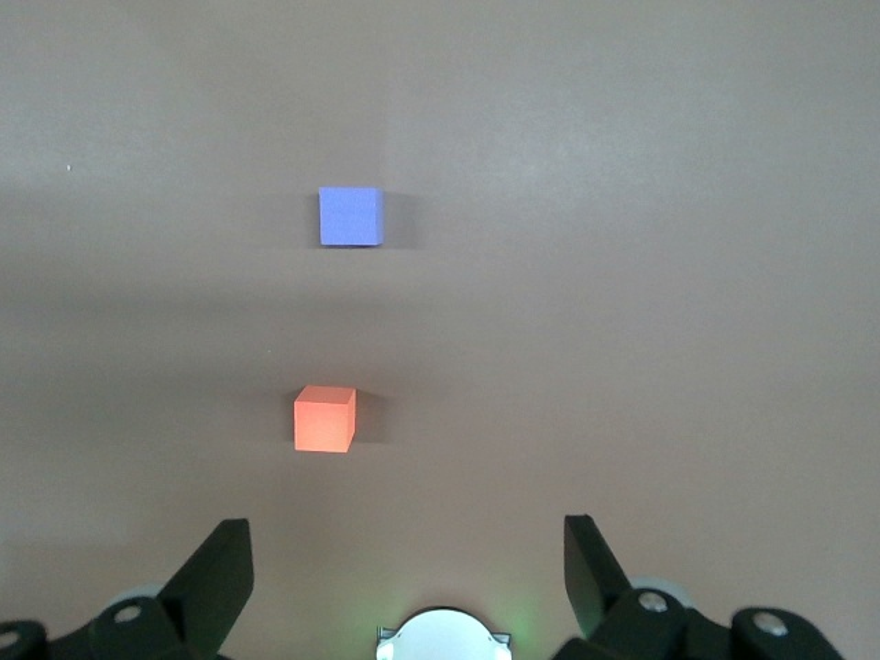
**Question:** In the robot's view, is the orange block at column 322, row 409 wider than 200 millimeters?
**Answer:** No

**Question:** is the blue block at column 352, row 219 too wide for a gripper opening of 41 millimeters?
**Answer:** Yes

**Question:** In this photo, which way must the blue block at column 352, row 219 travel vertically to reach the orange block at column 322, row 409: up or down?
**Answer:** Down

